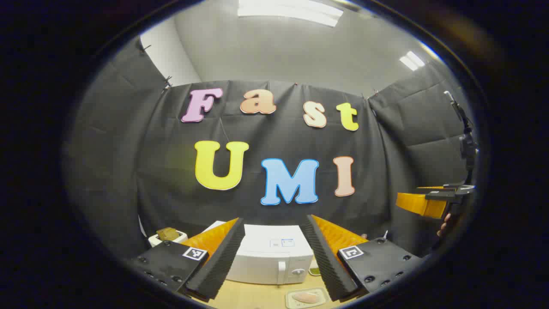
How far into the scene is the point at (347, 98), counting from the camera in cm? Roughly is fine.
approximately 108cm
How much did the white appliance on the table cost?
The photo can't show what the appliance cost, so I can't tell.
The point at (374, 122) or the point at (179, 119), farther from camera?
the point at (374, 122)
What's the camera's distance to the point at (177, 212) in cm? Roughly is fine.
approximately 64cm
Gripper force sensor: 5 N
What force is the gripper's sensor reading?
The gripper's force sensor reads 5 N.
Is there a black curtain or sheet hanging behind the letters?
Yes, there is.
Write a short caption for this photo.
Fisheye view of a gripper facing colourful letters
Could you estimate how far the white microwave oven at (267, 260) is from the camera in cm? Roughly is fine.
approximately 33cm
